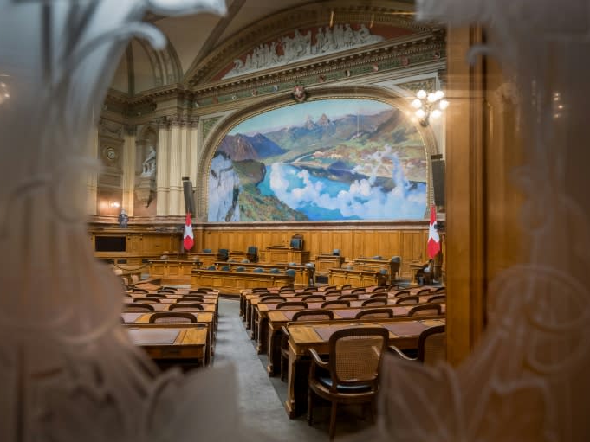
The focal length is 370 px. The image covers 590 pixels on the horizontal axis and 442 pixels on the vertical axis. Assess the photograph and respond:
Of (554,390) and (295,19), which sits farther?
(295,19)

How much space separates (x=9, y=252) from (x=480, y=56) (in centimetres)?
137

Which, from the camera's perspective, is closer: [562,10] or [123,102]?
[562,10]

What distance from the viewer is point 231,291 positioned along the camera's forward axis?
10.3 m

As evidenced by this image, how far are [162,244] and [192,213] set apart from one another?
1870 mm

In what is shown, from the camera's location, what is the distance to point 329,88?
14189 millimetres

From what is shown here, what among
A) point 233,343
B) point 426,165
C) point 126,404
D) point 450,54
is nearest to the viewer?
point 126,404

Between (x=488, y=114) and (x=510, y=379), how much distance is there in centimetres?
77

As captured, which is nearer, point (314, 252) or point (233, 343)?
point (233, 343)

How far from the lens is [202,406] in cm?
92

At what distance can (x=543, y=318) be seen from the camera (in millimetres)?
956

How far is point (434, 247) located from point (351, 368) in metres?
6.81

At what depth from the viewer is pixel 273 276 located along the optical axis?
9.74 meters

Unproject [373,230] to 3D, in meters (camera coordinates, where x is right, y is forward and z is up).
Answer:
(2.87, 13.48, -0.35)

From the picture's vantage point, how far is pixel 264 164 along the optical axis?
15.5m

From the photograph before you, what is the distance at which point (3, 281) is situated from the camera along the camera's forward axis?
85 centimetres

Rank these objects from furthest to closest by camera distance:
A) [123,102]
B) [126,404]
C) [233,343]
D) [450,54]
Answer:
[123,102] → [233,343] → [450,54] → [126,404]

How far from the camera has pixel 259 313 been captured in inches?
184

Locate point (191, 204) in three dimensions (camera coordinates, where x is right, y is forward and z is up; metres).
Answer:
(-4.34, 15.57, 0.69)

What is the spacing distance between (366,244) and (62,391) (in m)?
13.1

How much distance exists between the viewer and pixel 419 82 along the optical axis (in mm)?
12709

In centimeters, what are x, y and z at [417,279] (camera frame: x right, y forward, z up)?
(373, 1132, -180)

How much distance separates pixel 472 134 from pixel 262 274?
8920 millimetres
